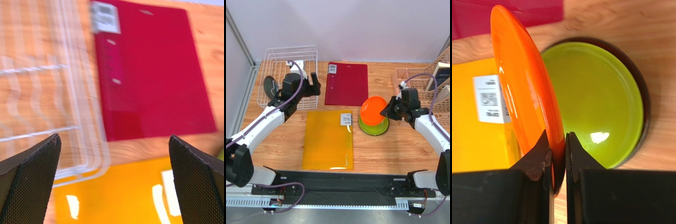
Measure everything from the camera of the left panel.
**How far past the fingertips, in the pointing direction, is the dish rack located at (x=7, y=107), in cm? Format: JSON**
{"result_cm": 13.8}

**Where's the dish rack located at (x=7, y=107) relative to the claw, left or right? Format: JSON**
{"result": "left"}

